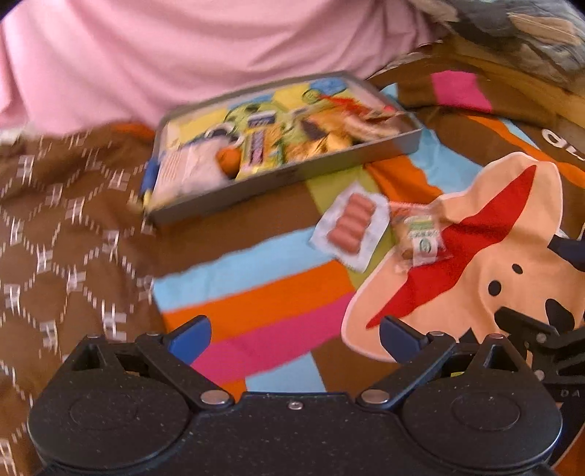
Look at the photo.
Question: nearer the camera? the spot at pixel (514,151) or the spot at pixel (490,72)
Answer: the spot at pixel (514,151)

Question: How much distance separates the camera from the spot at pixel (350,251) in cm?
Answer: about 27.5 cm

Question: Compare the depth of the spot at pixel (316,359) and the spot at pixel (267,34); which is closer to the camera?
Answer: the spot at pixel (316,359)

Question: Quick check: how far is the spot at pixel (316,359) from the spot at pixel (229,305) in cm?
Answer: about 9.4 cm

Question: what depth is the spot at pixel (229,305) at
I need it in cm.
Answer: about 25.0 cm

Question: What's the distance to the spot at pixel (204,150) from the camera position in cm?
Answer: about 32.9 cm

